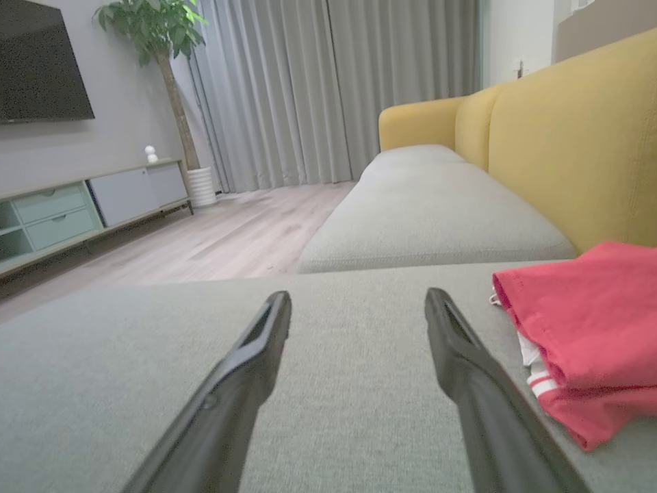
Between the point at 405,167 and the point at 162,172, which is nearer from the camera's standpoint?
the point at 405,167

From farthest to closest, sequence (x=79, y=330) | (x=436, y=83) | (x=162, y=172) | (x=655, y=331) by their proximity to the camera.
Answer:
1. (x=436, y=83)
2. (x=162, y=172)
3. (x=79, y=330)
4. (x=655, y=331)

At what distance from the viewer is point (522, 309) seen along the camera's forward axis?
0.257 m

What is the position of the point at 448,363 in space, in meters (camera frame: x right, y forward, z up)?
(0.031, 0.083, -0.030)

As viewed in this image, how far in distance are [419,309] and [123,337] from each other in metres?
0.336

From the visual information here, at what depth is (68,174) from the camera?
7.869 feet

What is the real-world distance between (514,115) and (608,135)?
0.603 metres

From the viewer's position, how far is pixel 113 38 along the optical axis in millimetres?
2875

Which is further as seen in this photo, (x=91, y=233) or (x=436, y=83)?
(x=436, y=83)

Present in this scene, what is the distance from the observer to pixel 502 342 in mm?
273

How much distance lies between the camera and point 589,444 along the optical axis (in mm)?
173

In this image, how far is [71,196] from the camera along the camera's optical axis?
209.2 cm

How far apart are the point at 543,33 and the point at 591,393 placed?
1937mm

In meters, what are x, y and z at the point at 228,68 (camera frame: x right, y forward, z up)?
(-1.031, 3.732, 1.847)

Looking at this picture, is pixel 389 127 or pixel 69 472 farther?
pixel 389 127

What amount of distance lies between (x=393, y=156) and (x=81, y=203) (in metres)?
1.903

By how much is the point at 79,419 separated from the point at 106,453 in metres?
0.059

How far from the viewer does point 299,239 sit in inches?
77.73

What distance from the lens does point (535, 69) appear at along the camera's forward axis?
1.688 metres

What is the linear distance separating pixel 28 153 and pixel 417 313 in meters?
2.706

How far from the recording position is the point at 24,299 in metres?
1.703

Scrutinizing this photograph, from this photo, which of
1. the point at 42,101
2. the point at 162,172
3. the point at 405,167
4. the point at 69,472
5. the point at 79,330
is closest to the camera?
the point at 69,472

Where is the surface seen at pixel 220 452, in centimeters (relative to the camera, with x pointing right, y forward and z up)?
(-2.0, 6.0, -3.8)
